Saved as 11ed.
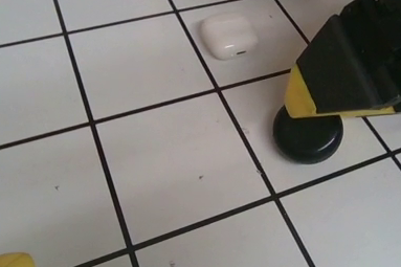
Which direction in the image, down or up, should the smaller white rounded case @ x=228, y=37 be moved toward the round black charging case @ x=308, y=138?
down
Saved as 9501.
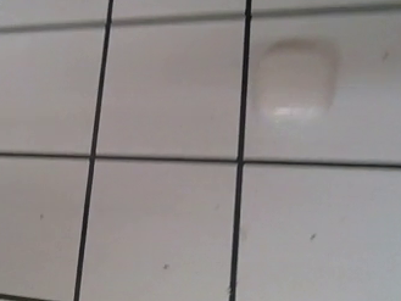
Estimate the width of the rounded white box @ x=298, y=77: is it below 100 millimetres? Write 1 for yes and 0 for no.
1
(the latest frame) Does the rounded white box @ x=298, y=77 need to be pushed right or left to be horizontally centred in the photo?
left
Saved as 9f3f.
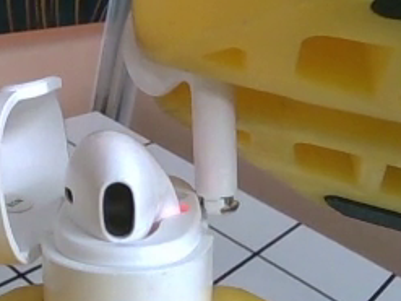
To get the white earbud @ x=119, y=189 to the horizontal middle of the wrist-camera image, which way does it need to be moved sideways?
right
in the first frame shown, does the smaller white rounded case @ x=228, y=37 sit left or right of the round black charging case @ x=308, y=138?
left
